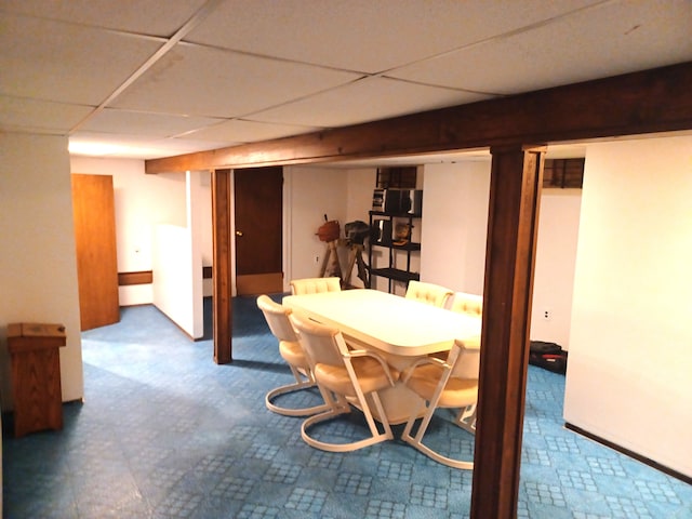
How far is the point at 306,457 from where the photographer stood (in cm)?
310

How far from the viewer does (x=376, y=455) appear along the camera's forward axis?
3.15 m

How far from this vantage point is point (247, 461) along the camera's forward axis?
10.0 feet

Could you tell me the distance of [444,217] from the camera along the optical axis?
230 inches

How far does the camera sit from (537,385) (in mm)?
4355

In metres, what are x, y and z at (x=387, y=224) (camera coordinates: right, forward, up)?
(0.61, 7.03, 0.52)

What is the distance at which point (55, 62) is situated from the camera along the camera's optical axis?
147cm

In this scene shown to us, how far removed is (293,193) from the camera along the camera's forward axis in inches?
314

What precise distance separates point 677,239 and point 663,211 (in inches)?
7.5

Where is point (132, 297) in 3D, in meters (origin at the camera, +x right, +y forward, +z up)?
(-3.09, 6.90, -0.55)

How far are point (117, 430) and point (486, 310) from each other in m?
2.80

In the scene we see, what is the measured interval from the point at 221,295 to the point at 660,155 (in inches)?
151

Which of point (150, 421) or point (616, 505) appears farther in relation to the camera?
point (150, 421)

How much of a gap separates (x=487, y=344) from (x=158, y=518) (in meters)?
1.92

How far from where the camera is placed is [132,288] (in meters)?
6.88

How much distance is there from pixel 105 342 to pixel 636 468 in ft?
16.8

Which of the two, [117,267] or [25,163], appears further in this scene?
[117,267]

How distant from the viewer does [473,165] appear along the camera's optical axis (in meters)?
5.50

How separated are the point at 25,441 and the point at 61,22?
3157 millimetres

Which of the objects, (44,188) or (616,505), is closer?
(616,505)

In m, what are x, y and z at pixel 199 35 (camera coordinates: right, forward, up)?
(-0.37, 1.19, 0.56)

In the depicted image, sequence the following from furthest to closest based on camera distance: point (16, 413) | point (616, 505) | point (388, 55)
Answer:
point (16, 413) → point (616, 505) → point (388, 55)

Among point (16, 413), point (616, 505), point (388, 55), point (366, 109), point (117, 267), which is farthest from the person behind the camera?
point (117, 267)
